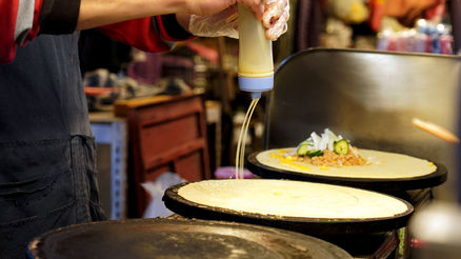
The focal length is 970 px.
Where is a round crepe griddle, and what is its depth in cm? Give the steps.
Location: (285, 220)
Edges: (165, 203), (403, 226)
Size in the image = √((403 - 165)² + (226 - 203)²) = 239 px
True size ≈ 35.2 cm
Depth = focal length · true size / size in the image = 970 · 35.2 / 239 = 142.9 cm
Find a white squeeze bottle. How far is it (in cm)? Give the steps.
Location: (254, 55)
Edges: (245, 6), (259, 97)
Size in the image = √((259 - 245)² + (97 - 6)²) = 92 px
True size ≈ 14.8 cm
Depth = focal length · true size / size in the image = 970 · 14.8 / 92 = 156.0 cm
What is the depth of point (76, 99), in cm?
174.2
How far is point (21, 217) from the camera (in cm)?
160.7
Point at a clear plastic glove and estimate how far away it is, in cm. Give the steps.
Location: (231, 16)
Edges: (191, 32), (288, 5)
Size in the image = √((288 - 191)² + (32 - 5)²) = 101 px
True size ≈ 16.7 cm
Depth = focal length · true size / size in the image = 970 · 16.7 / 101 = 160.4 cm
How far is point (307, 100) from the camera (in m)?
2.38
